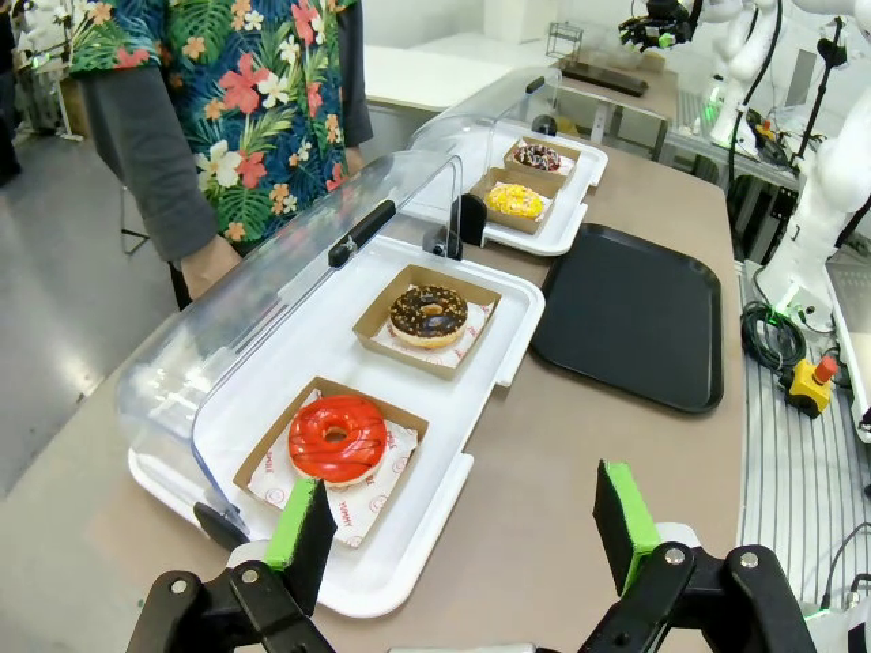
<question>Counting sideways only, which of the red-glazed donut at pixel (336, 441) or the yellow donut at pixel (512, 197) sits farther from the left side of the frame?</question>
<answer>The yellow donut.</answer>
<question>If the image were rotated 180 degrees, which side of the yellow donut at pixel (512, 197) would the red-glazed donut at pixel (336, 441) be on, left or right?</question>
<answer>Right.</answer>
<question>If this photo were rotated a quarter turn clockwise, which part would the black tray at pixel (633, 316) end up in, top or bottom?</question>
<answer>Bottom.</answer>
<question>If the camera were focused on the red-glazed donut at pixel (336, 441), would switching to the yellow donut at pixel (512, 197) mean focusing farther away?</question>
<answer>Yes.</answer>
